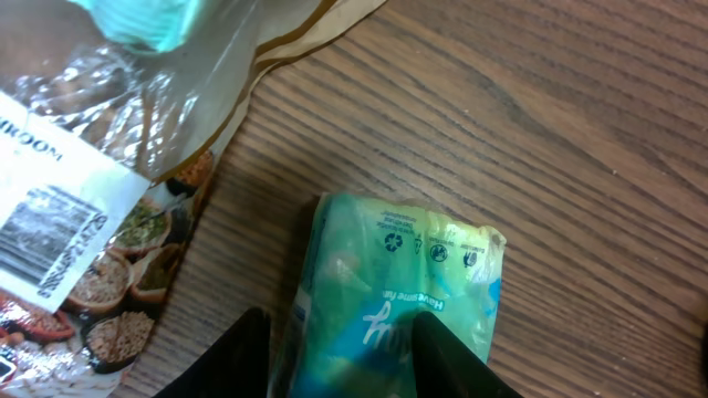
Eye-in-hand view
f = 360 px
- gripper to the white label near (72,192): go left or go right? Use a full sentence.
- Horizontally, the white label near (72,192) is offset from the gripper to the left.
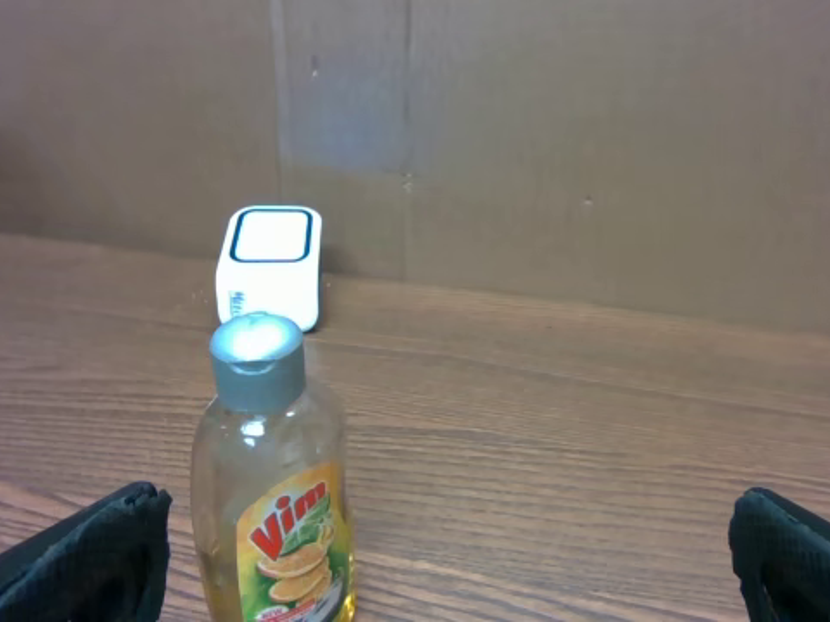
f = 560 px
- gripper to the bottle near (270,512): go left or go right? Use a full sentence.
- Horizontally, the bottle near (270,512) is offset from the gripper to the left.
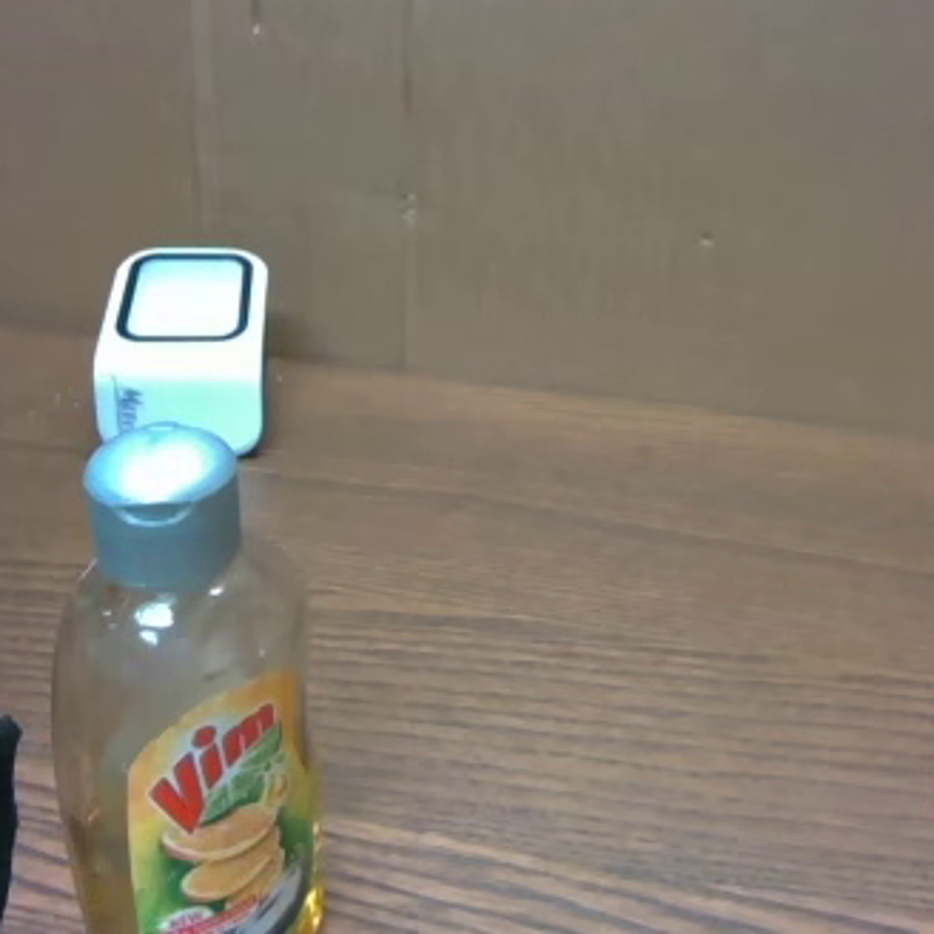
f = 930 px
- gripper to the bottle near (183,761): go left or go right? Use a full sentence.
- Horizontally, the bottle near (183,761) is offset from the gripper to the left.
